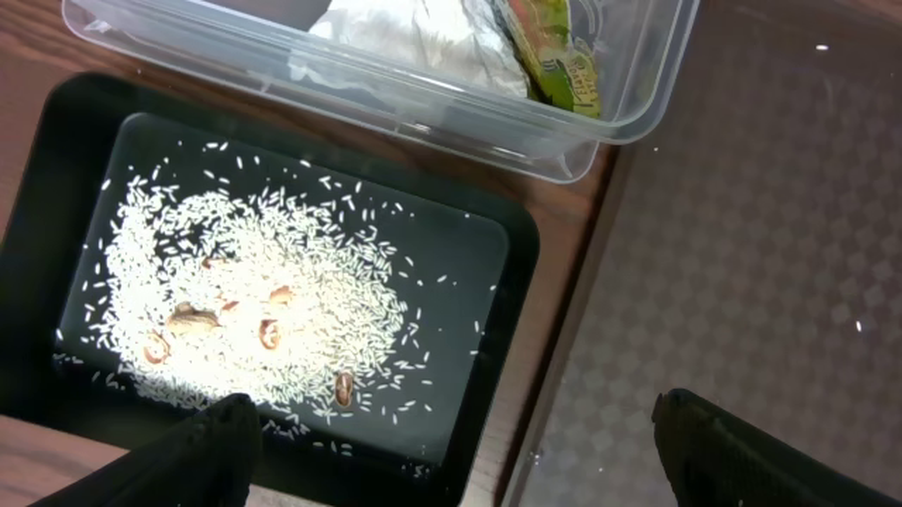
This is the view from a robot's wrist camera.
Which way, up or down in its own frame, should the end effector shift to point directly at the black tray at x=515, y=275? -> down
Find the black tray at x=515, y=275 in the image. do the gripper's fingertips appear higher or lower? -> lower
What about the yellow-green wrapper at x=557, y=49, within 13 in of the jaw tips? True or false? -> true
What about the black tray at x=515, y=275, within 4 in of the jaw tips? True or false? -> false
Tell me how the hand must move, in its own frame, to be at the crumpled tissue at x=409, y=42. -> left: 1.0 in / up: 2.6 in / forward: 8.7 in
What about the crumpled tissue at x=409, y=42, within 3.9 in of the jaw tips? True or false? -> false
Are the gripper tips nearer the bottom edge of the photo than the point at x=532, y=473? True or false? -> false
